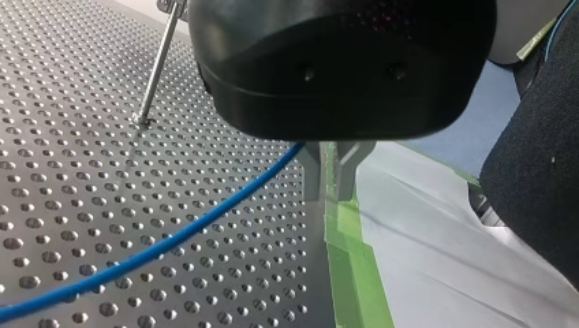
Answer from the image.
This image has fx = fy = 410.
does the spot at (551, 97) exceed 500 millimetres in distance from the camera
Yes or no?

Yes.

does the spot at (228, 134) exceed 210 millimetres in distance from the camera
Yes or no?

Yes.

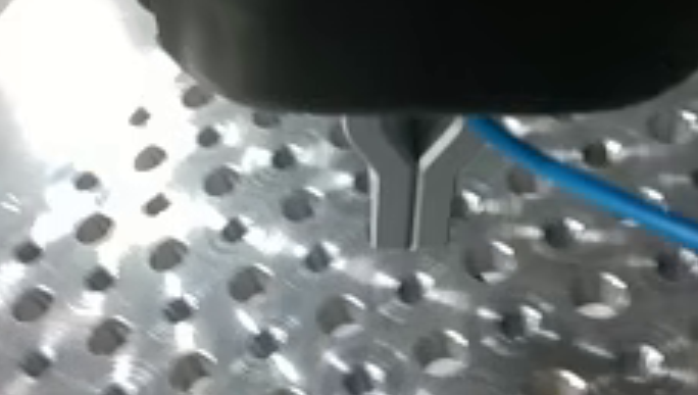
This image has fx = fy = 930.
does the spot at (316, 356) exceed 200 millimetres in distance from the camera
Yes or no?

No.

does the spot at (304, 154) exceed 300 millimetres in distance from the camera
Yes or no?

No.

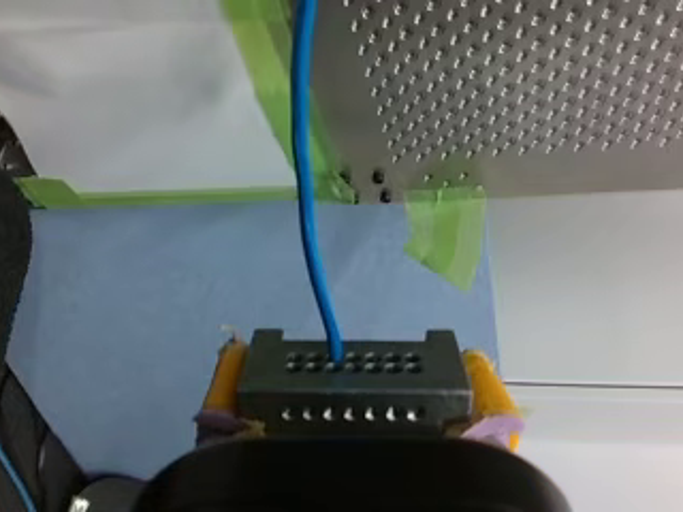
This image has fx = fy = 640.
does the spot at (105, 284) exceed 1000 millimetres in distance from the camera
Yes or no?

No.

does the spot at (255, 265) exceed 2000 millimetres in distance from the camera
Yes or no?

No.

